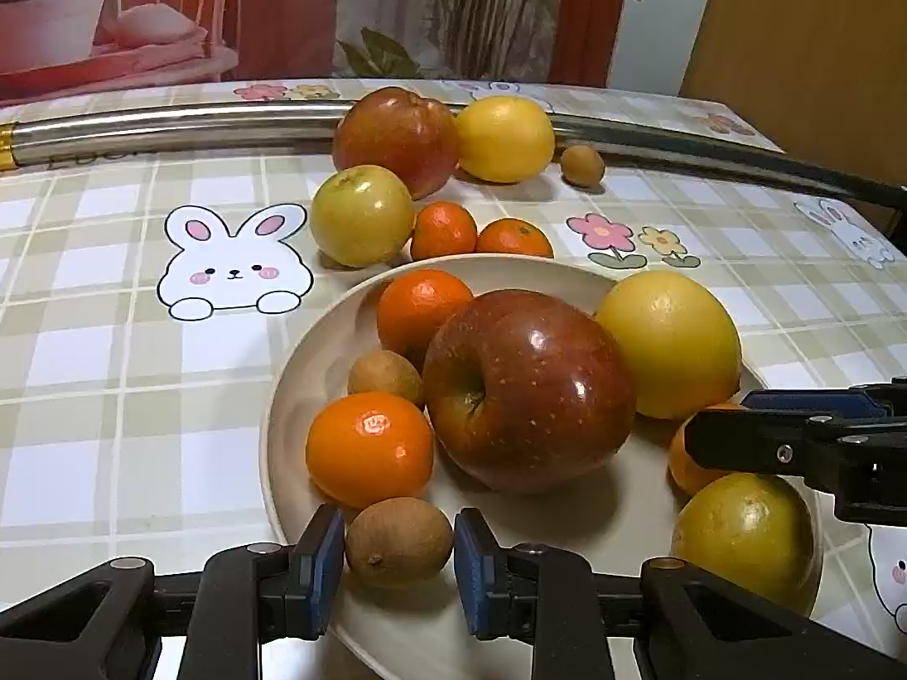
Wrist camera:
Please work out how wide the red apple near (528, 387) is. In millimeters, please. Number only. 58
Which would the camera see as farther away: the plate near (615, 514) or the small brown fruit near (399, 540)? plate
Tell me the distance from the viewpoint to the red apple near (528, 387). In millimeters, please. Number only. 161
